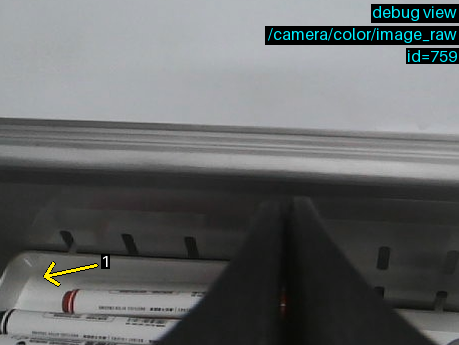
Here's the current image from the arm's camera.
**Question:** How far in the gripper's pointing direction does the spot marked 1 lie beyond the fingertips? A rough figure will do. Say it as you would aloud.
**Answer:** seventeen centimetres

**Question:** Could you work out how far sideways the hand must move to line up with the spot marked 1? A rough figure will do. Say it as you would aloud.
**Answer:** sixteen centimetres to the left

